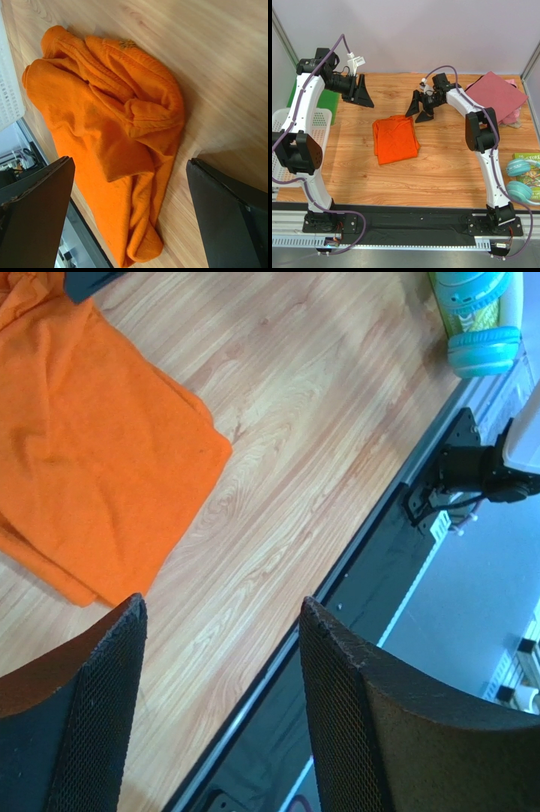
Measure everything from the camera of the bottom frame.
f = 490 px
### How far are you from the bright orange t-shirt located at column 47, row 441? Measure from the fingertips. (in cm) Round it. Write numbers in words.
Twenty-four centimetres.

